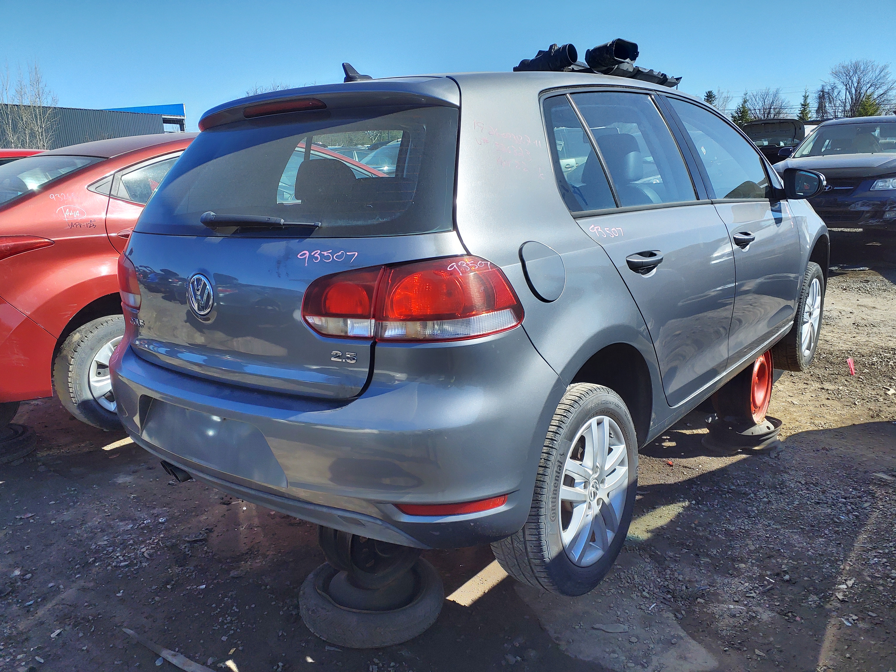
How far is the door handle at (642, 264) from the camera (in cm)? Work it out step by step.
Edge pixels: (629, 268), (663, 256)
Actual span ~ 10.3 cm
Apparent span = sqrt((663 - 629)**2 + (268 - 256)**2) = 36 px
Focal length ~ 670 px
Distance = focal length * actual span / apparent span = 670 * 10.3 / 36 = 191.7 cm
